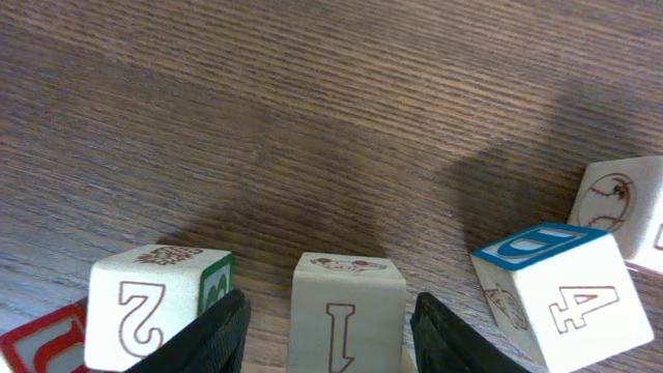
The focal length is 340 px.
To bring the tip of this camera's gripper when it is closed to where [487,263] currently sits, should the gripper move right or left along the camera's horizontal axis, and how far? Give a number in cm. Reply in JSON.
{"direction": "right", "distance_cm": 5.0}

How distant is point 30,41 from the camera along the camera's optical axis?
12.4 centimetres

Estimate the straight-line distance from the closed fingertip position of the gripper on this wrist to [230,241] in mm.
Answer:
46

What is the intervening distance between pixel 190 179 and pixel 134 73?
1.76 inches

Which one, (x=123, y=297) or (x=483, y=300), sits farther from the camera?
(x=483, y=300)

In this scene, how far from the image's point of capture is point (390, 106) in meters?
0.121

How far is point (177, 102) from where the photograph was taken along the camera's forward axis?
0.401ft

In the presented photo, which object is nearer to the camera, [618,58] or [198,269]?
[198,269]

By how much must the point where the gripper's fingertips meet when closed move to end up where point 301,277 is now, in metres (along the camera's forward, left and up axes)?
(-0.006, 0.007, 0.011)

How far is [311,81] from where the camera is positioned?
12.2cm

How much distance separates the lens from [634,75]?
12.0 centimetres

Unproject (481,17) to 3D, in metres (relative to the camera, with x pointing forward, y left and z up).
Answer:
(0.121, -0.056, 0.061)

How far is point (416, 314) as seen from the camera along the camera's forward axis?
0.301ft

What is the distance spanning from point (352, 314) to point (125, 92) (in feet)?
0.365

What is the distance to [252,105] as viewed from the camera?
0.399ft

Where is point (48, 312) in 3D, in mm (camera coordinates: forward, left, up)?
(121, 102, -46)

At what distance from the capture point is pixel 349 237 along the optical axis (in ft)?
0.393

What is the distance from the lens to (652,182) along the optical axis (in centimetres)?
9.0

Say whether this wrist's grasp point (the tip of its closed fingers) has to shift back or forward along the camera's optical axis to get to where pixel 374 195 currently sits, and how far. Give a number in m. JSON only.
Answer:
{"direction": "forward", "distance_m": 0.025}

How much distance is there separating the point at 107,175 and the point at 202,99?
0.146ft

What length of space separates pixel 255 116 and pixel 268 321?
7.4 centimetres

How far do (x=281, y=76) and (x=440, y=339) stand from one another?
0.320 ft

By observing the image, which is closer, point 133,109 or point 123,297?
point 123,297

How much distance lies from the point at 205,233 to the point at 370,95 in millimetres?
77

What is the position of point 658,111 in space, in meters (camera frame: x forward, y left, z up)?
(0.119, -0.118, 0.026)
